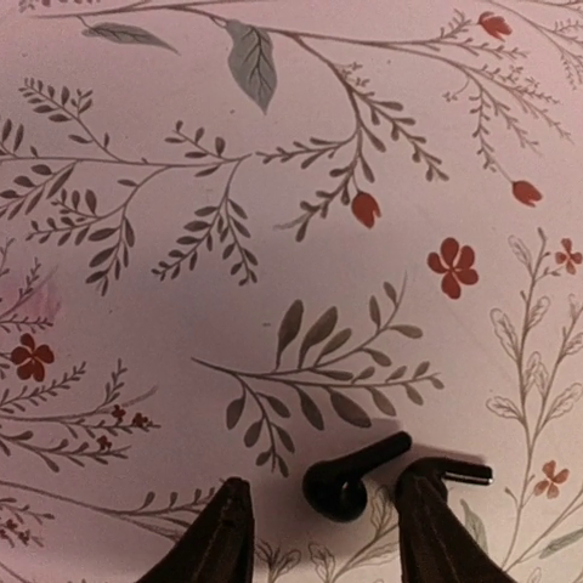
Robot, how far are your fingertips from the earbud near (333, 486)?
I'd put it at 0.011 meters.
